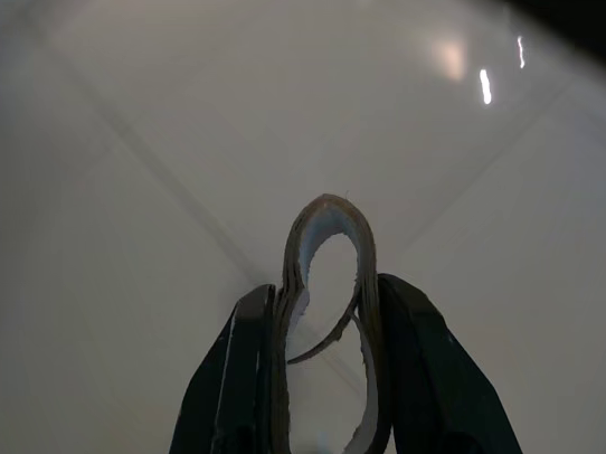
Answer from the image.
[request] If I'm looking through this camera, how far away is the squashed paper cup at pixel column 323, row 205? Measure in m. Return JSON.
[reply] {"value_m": 0.111}
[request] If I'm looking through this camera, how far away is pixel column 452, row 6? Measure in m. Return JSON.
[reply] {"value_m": 0.919}
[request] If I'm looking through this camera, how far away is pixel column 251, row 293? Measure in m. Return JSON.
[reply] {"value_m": 0.095}
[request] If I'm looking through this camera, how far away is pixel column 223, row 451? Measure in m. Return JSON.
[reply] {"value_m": 0.066}
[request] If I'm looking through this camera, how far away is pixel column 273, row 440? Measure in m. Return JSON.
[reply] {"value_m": 0.085}
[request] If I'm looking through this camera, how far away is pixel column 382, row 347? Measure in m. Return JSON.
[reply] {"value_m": 0.093}
